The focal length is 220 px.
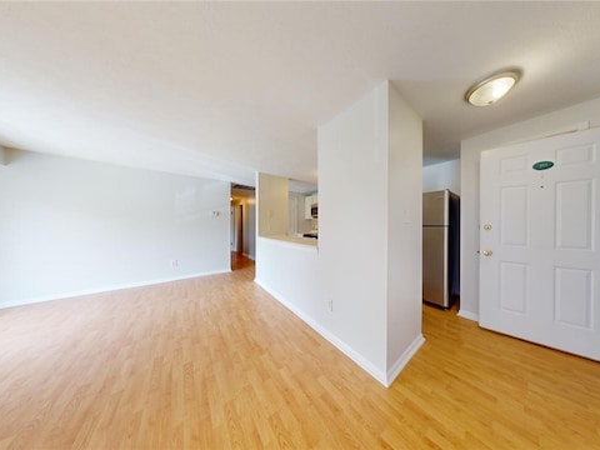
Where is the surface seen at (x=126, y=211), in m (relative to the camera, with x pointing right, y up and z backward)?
(-2.98, 0.24, -4.55)

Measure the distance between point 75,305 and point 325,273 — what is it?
3.82m

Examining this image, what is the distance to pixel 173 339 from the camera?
247cm

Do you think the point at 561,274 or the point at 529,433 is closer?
the point at 529,433

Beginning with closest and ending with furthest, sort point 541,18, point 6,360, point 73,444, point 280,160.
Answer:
point 541,18 → point 73,444 → point 6,360 → point 280,160

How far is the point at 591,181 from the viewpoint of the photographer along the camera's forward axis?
1.40m

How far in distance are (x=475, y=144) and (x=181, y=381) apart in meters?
3.57

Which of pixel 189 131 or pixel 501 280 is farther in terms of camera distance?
pixel 189 131

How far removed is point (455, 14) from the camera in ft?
3.13

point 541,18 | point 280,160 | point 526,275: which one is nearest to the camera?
point 541,18

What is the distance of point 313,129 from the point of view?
2376mm

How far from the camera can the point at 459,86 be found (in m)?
1.46

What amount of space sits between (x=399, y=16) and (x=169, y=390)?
8.77 ft

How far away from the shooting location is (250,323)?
2.71m

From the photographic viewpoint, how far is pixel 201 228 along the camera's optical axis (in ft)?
17.1

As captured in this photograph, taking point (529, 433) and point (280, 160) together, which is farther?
point (280, 160)

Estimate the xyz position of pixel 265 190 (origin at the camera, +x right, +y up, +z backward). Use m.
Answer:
(-0.55, 0.67, -4.49)

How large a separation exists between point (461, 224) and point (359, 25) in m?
2.37

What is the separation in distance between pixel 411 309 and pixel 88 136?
4091mm

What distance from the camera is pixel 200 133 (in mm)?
2664

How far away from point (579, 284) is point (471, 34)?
2.13 meters

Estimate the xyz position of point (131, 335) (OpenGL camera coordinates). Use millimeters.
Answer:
(-1674, -1158, -2629)

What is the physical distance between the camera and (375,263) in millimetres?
1613
